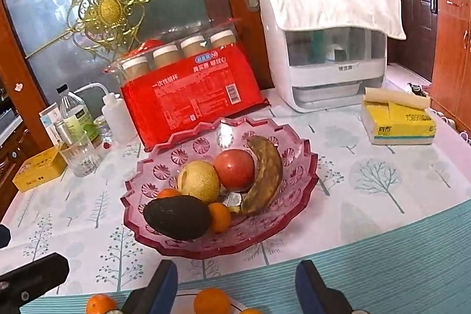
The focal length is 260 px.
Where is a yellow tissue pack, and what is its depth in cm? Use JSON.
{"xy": [389, 122], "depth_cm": 39.3}
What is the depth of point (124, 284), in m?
0.33
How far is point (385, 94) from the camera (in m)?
0.40
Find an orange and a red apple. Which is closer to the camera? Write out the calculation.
Orange: pixel (212, 303), depth ≈ 26.0 cm
Red apple: pixel (233, 165), depth ≈ 36.9 cm
Depths: 26.0 < 36.9
Answer: orange
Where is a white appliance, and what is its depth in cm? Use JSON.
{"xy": [327, 25], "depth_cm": 37.3}
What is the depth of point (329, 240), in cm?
32.1
